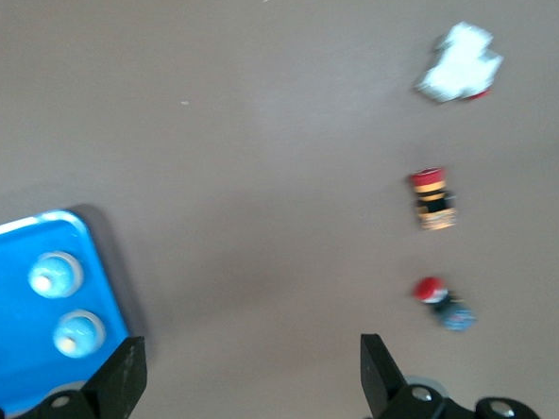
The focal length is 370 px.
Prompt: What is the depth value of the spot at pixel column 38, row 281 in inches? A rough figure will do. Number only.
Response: 19

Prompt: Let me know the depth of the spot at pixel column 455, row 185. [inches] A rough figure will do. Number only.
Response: 19

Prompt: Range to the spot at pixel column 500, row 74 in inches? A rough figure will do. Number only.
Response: 18

